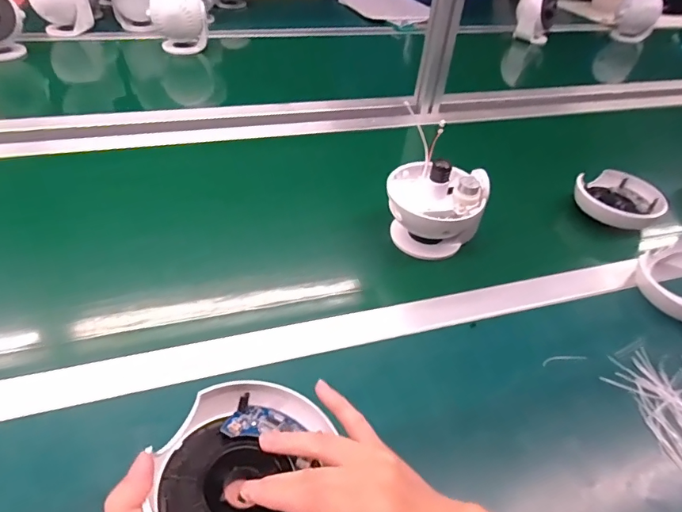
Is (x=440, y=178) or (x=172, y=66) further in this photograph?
(x=172, y=66)

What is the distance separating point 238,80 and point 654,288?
1.278 m

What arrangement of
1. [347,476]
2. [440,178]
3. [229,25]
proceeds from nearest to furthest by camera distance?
[347,476] < [440,178] < [229,25]

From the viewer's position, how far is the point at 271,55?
1.381 metres

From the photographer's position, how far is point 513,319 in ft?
1.603

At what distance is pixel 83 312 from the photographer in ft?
3.757

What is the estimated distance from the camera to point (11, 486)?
341mm

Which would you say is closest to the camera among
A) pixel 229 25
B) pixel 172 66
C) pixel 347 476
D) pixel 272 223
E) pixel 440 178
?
pixel 347 476

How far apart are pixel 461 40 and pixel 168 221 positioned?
117.8 centimetres

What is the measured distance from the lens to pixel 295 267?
4.146ft

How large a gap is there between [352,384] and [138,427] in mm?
190

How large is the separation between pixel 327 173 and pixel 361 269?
0.863 feet

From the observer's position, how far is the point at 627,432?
41.8 centimetres

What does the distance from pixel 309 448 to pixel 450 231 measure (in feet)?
1.112

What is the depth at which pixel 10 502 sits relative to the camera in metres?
0.332

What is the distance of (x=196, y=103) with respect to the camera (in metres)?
1.123

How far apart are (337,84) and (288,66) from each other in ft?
0.532

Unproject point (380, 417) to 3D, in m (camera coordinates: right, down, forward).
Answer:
(0.036, 0.148, 0.416)

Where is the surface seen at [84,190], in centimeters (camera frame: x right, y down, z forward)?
(-61.9, -15.8, 108.0)

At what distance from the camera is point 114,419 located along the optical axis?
38.6 centimetres

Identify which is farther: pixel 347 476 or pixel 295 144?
pixel 295 144

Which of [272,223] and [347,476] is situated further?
[272,223]

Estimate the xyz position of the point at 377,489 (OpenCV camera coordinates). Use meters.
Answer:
(0.020, 0.129, 0.250)
